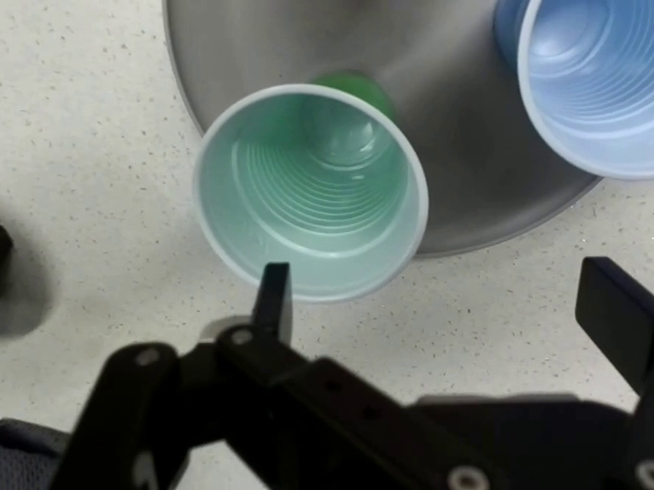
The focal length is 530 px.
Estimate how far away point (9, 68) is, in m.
0.326
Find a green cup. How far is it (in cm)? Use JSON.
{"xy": [315, 189], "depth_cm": 29.4}
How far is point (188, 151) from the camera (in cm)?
33.6
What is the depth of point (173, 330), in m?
0.396
